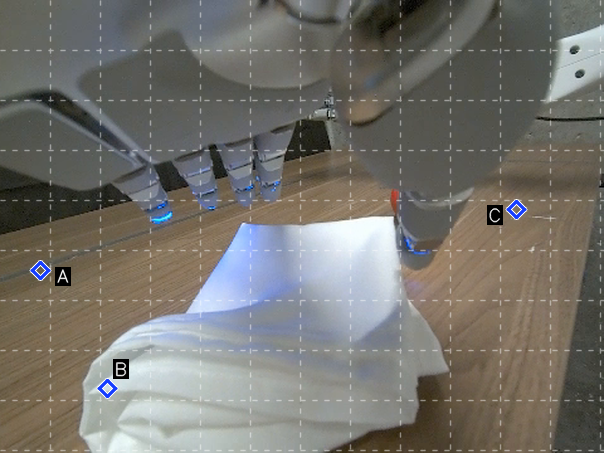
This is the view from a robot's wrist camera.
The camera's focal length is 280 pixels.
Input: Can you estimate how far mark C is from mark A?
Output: Looks like 57.8 cm.
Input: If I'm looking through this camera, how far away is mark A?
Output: The depth is 34.9 cm.
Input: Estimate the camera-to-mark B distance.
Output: I'd say 11.9 cm.
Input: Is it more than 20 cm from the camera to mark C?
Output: yes
